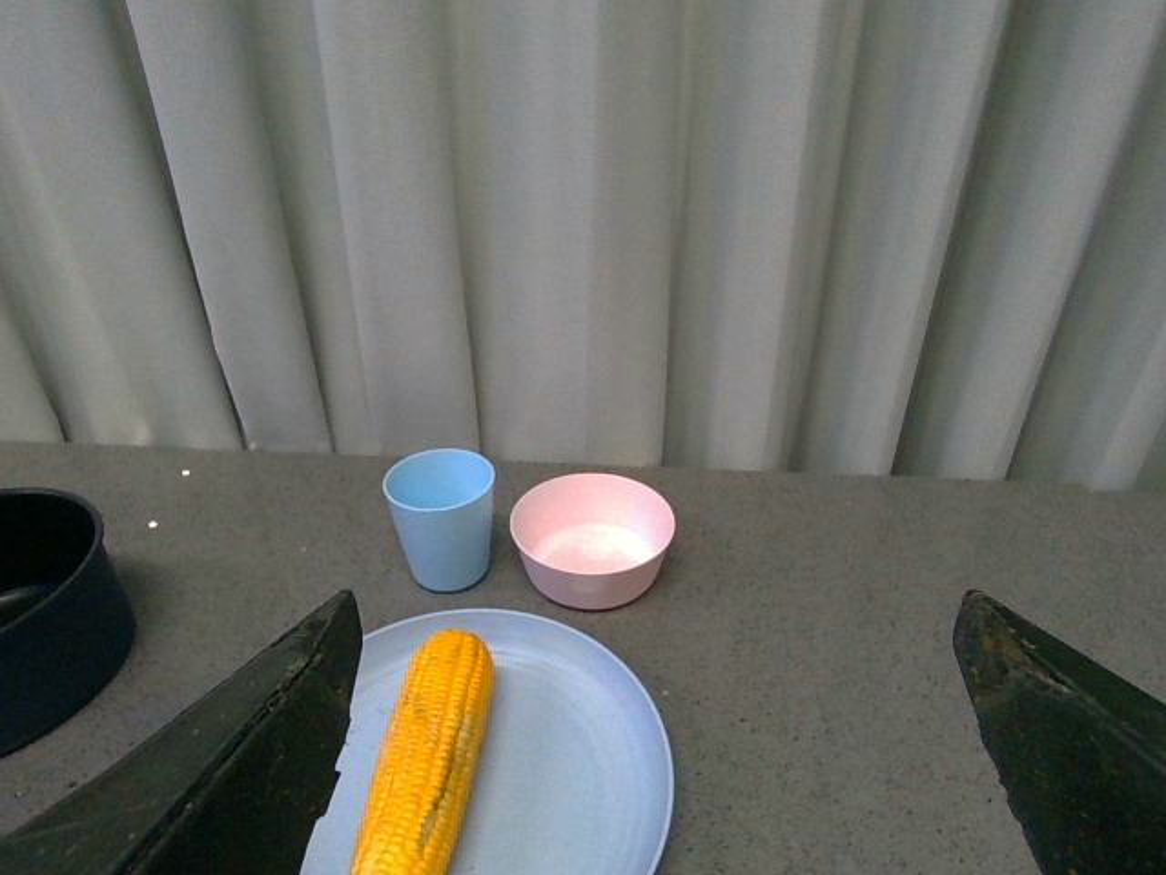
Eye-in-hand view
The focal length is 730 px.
Taking the camera as the origin, where is the corn? Express it as x, y, z in inches along x right, y down, z forward.
=> (-3.0, 6.4, 13.3)
What is the position of the cup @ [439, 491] expressed in the camera frame? Axes: x right, y down, z forward. Answer in inches.
=> (-4.3, 1.3, 21.7)
